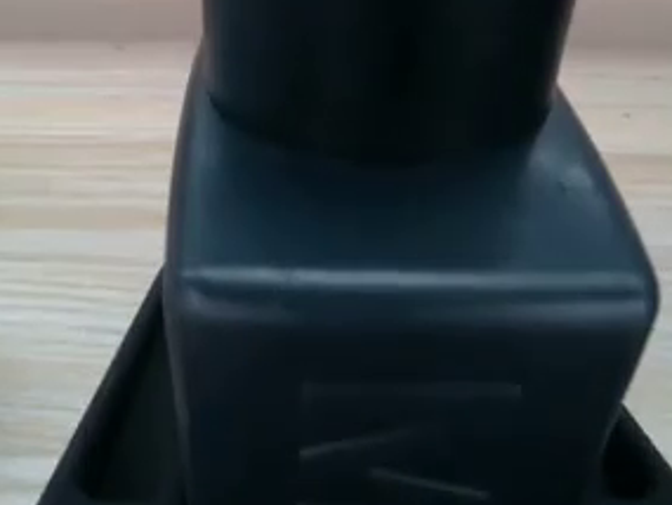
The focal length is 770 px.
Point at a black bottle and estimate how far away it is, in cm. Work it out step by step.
Pixel: (413, 284)
Edge pixels: (168, 252), (644, 252)
Size in pixels = 644 - 168 = 476 px
True size ≈ 3.6 cm
Depth = focal length · true size / size in pixels = 770 · 3.6 / 476 = 5.8 cm
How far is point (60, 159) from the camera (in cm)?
26.3
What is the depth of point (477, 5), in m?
0.057
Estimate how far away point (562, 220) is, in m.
0.060
